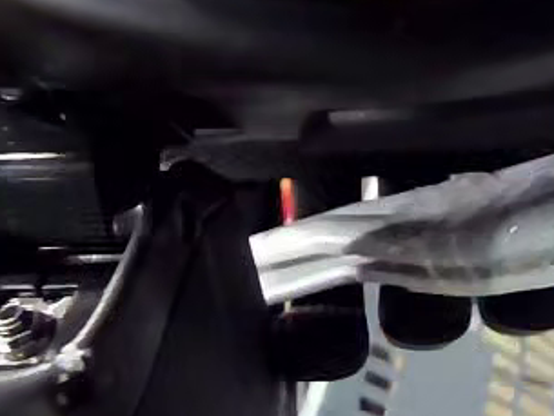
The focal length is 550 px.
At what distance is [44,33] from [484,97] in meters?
0.043

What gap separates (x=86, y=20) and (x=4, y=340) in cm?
3.2

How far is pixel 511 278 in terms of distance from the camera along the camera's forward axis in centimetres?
8.2

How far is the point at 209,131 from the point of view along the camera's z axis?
0.068 meters

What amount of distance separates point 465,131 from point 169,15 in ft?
0.121

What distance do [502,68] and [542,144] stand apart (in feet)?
0.072

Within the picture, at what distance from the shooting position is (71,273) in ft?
0.208

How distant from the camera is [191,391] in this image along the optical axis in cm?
6.5

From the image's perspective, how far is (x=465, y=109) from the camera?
62 millimetres

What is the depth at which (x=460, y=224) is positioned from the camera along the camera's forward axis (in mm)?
83

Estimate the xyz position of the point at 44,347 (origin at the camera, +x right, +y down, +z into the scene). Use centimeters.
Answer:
(-2.3, 1.4, 5.5)

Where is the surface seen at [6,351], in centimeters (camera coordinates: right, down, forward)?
(-2.7, 1.4, 5.5)

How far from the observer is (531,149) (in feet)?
0.240

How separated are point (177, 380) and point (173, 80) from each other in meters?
0.033

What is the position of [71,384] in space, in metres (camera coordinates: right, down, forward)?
(-0.019, 0.016, 0.051)

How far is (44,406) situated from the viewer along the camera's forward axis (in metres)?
0.051

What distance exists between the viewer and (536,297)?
11.4cm
